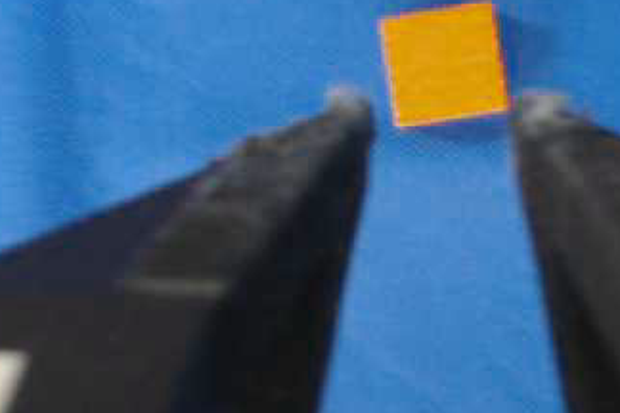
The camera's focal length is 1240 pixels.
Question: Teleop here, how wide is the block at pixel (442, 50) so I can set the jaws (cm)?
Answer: About 2.6cm across.

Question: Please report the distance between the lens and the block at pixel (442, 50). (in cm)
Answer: About 27.6cm.

